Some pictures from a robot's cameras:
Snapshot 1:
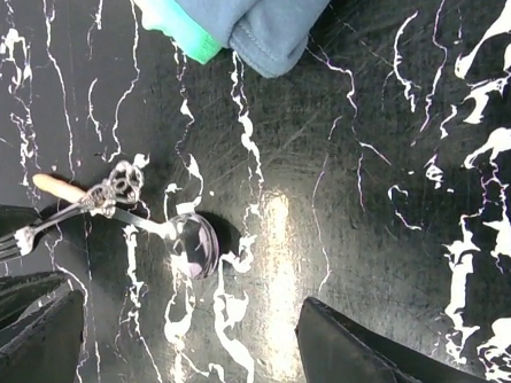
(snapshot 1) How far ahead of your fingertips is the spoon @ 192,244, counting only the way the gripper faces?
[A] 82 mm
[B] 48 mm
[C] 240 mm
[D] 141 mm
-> [A]
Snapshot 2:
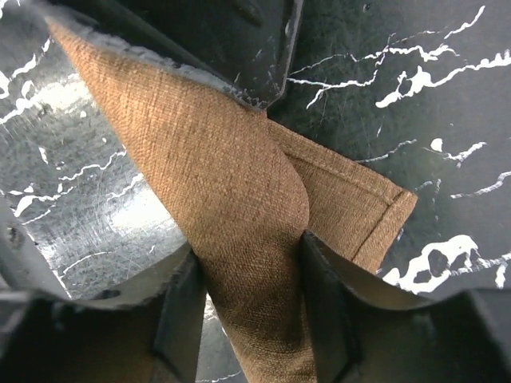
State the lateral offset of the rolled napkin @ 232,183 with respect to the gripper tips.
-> left 8 mm
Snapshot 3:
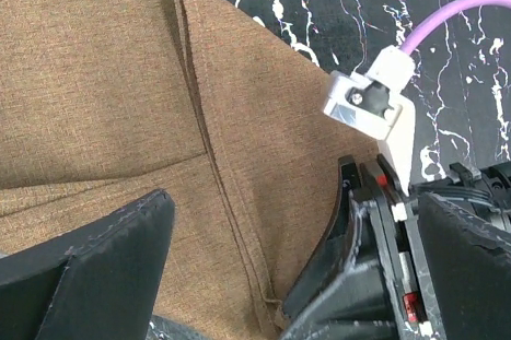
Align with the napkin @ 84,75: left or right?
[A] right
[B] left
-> [B]
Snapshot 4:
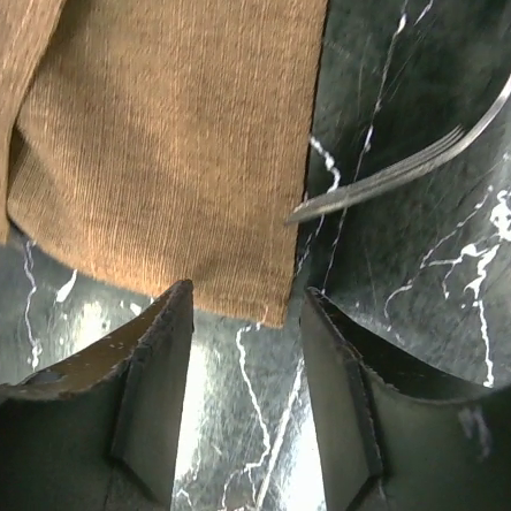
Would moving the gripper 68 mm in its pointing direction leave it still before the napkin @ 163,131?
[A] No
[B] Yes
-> [A]
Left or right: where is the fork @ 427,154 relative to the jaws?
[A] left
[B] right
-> [B]
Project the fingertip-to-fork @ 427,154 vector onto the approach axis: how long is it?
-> 17 mm
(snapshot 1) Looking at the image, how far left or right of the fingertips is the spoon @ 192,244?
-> right 3 mm
